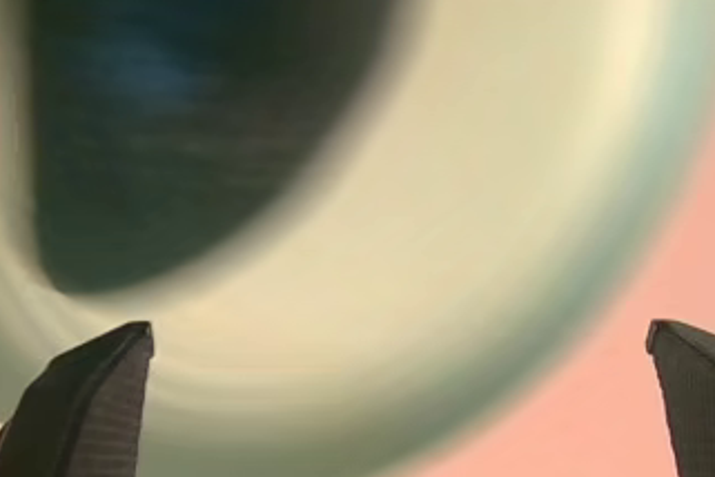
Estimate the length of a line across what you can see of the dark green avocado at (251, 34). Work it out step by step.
Actual span ≈ 7.3 cm
Edges: (30, 34), (384, 34)
Span in the image = 384 − 30 = 354 px
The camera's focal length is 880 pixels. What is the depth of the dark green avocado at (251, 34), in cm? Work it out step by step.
Depth = focal length × actual span ÷ span in the image = 880 × 7.3 ÷ 354 = 18.1 cm
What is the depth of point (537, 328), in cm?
26.6
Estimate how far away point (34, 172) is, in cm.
17.1
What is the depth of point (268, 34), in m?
0.176
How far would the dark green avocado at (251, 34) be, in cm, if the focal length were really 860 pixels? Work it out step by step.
Depth = focal length × actual span ÷ span in the image = 860 × 7.3 ÷ 354 = 17.7 cm
